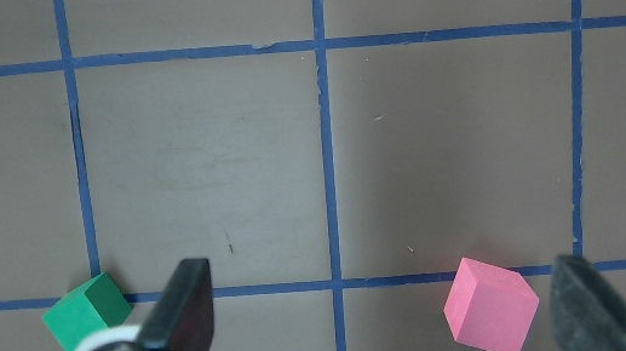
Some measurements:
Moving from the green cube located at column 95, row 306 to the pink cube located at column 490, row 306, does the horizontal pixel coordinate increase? Yes.
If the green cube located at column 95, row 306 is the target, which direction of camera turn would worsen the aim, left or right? Right.
